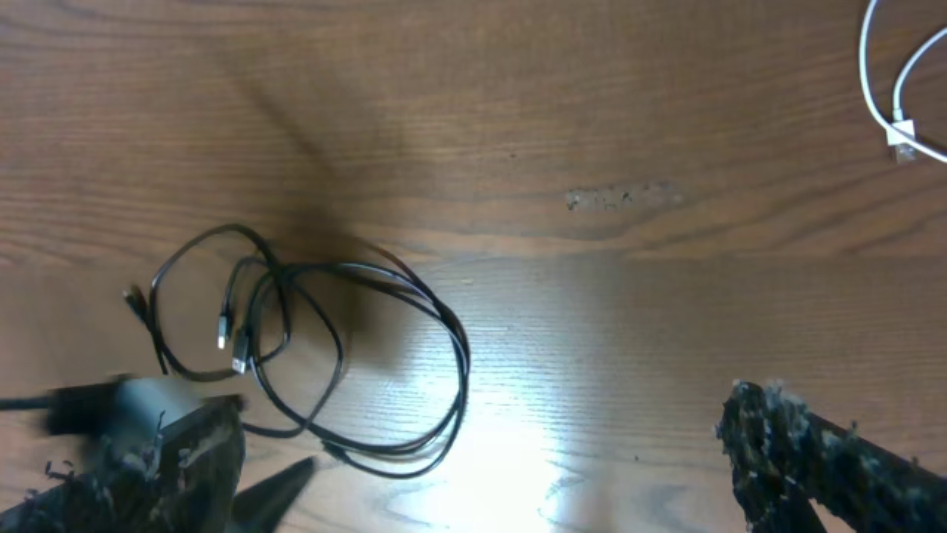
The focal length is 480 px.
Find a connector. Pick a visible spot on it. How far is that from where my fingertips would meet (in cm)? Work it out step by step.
Where the fingertips would meet: at (468, 441), depth ≈ 9.5 cm
Connector: at (903, 150), depth ≈ 30.9 cm
Ahead = object depth − fingertip depth = 30.9 − 9.5 = 21.4 cm
Right of the fingertips ≈ 28.2 cm
Down from the fingertips ≈ -10.9 cm
Distance = √(ahead² + right² + down²) = √(21.4² + 28.2² + (-10.9)²) = 37.0 cm
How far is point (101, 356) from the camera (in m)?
0.476
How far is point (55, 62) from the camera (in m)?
0.435
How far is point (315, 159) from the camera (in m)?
0.396
